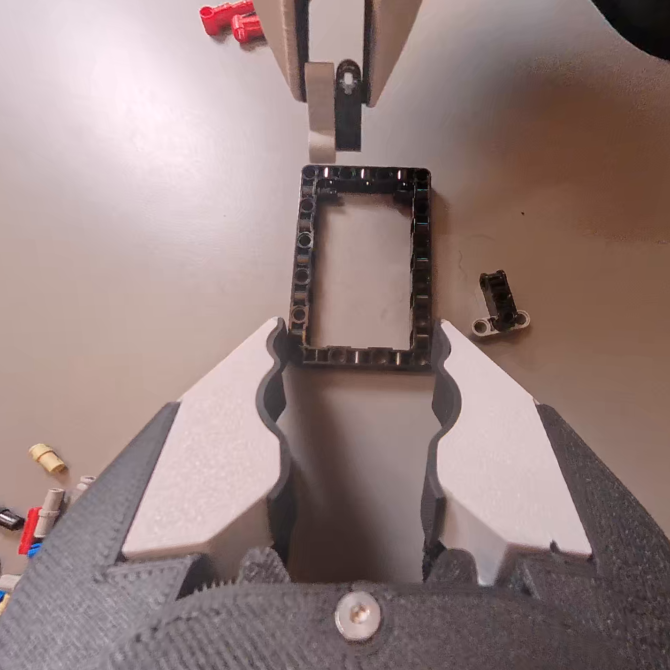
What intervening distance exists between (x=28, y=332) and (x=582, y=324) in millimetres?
229

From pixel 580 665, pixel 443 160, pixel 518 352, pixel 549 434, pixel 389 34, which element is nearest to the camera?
pixel 580 665

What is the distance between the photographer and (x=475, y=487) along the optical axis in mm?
69

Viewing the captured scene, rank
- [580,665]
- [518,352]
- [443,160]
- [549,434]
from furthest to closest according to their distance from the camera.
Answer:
1. [443,160]
2. [518,352]
3. [549,434]
4. [580,665]

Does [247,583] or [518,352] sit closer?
[247,583]

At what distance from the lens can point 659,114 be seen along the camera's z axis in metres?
0.174

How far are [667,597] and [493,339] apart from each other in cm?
10.8

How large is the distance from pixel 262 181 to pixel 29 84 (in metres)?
0.127

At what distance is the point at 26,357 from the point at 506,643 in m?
0.191

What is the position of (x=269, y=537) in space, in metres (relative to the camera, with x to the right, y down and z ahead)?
(-0.012, 0.039, 0.072)

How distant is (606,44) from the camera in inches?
7.35

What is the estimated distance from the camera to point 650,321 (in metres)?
0.147

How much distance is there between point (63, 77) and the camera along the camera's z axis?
20.2cm

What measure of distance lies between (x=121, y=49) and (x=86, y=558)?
236mm

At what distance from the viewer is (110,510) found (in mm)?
68

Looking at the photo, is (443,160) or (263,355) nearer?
(263,355)

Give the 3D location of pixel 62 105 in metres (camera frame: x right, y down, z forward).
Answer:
(-0.128, -0.108, 0.198)

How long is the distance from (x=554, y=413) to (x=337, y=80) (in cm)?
10.8

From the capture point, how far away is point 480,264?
0.525 feet

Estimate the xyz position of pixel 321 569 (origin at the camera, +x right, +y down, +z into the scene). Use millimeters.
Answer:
(-4, 85, 132)

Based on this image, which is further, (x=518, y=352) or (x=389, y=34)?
(x=518, y=352)

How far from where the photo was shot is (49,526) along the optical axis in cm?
14.0

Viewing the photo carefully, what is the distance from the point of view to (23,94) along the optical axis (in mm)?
201
